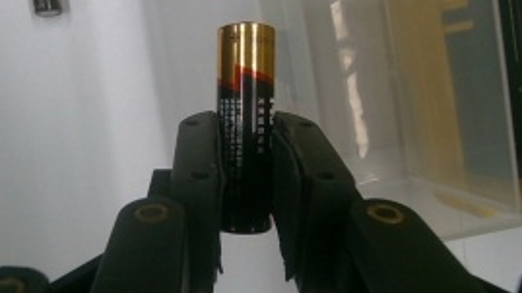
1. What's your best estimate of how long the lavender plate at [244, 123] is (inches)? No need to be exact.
can't see any lavender plate
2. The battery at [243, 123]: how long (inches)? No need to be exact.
2 inches
